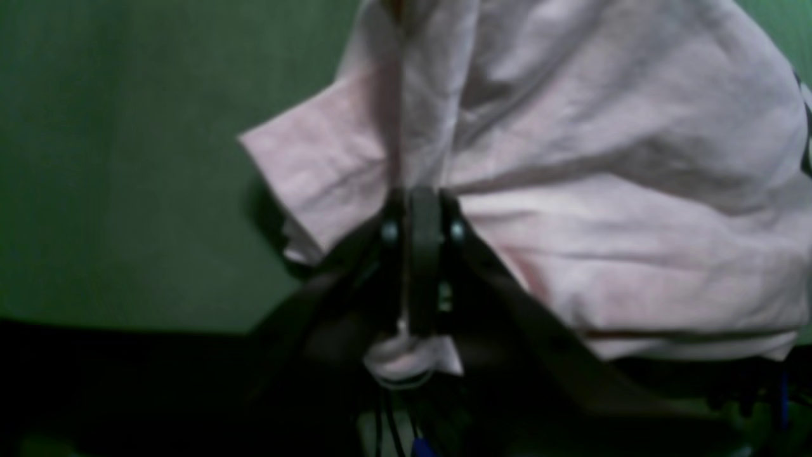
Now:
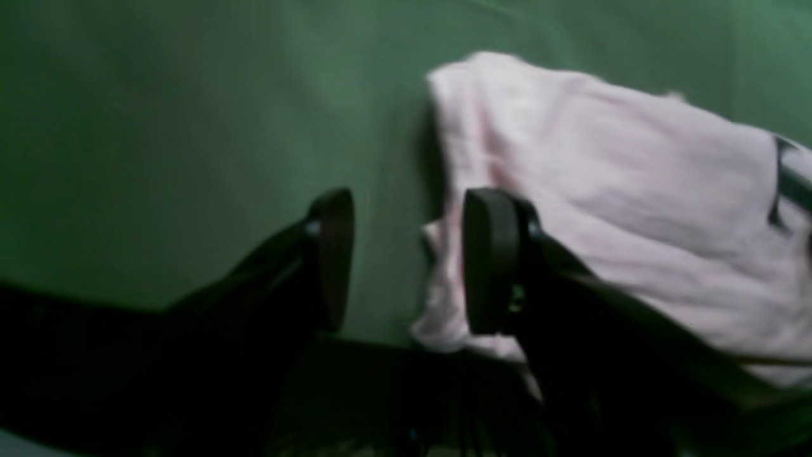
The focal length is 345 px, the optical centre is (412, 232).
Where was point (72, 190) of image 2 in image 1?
out of view
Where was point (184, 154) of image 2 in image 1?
out of view
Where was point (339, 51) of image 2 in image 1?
out of view
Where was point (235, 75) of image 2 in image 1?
out of view
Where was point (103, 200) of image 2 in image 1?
out of view
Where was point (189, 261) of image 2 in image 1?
out of view
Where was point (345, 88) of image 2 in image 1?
out of view
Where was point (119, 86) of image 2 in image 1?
out of view
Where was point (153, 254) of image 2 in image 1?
out of view
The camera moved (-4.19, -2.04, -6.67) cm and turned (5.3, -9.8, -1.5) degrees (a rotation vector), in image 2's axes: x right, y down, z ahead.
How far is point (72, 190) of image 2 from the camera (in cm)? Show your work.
In image 1: out of view, so can't triangulate
Depth: about 16.5 cm
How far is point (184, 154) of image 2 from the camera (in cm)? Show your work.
In image 1: out of view, so can't triangulate
Depth: about 17.3 cm
